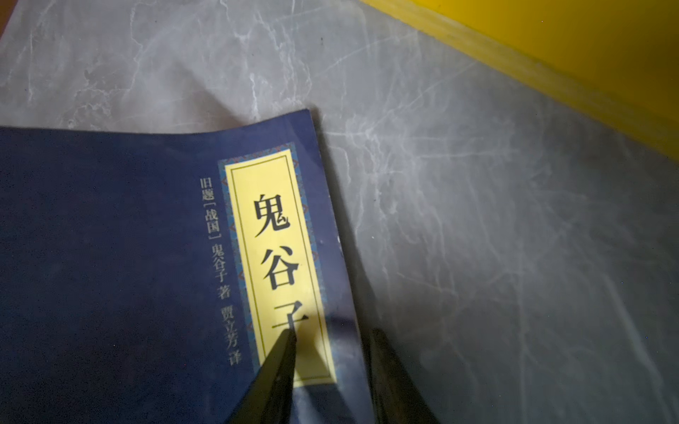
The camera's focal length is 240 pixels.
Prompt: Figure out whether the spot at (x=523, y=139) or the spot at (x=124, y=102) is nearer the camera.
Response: The spot at (x=523, y=139) is in front.

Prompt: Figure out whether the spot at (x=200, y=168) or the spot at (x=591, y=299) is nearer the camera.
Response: The spot at (x=591, y=299) is in front.

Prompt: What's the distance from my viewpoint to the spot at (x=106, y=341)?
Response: Close to 3.1 in.

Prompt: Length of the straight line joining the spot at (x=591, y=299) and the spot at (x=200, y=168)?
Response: roughly 6.1 in

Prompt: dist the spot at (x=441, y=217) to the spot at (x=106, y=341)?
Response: That's roughly 4.9 in.

